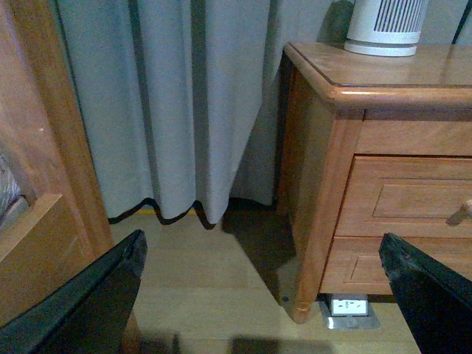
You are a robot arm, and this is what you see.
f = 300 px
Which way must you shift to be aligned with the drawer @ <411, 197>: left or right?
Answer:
right
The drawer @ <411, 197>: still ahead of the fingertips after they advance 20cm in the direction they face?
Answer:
yes
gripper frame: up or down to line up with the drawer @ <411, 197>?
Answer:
down
